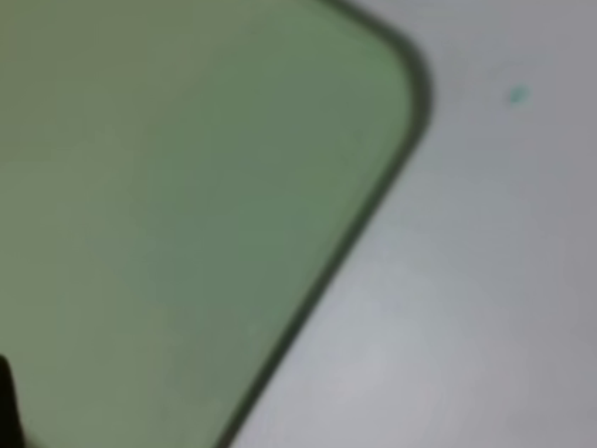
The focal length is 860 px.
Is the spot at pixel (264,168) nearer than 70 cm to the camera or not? yes
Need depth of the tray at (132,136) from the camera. around 42.5 cm
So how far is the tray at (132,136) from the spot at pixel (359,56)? around 12.3 cm
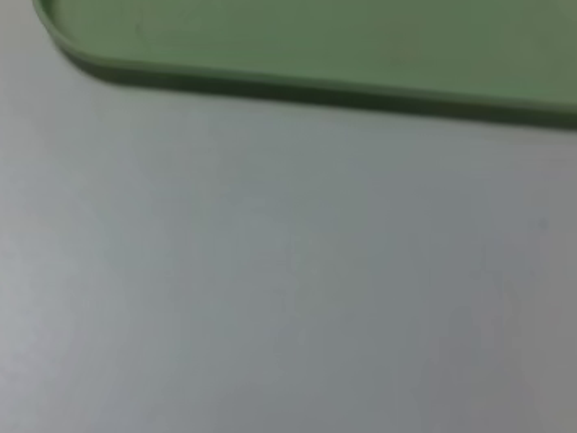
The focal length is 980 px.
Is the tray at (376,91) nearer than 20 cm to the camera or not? no
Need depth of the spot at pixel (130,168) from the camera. around 36.2 cm
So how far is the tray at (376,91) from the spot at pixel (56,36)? around 12.1 cm
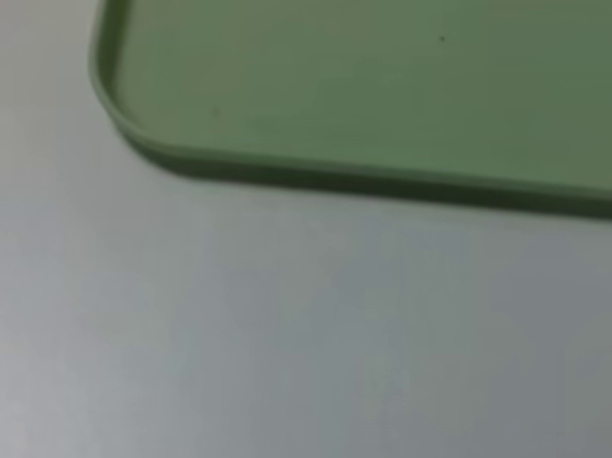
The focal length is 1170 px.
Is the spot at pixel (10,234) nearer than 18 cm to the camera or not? no
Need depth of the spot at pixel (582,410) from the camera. around 34.8 cm
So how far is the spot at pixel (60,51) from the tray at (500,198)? around 15.3 cm
